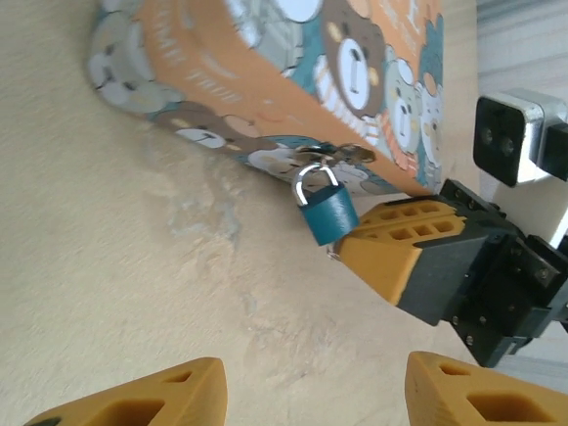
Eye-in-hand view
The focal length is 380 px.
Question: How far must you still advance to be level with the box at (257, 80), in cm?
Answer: 5.7 centimetres

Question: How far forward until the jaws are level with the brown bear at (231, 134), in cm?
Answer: 9.4 centimetres

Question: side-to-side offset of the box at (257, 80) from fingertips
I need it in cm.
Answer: left: 1.7 centimetres

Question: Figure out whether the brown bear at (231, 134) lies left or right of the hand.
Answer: left

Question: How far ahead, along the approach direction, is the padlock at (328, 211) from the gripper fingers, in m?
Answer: 0.099 metres

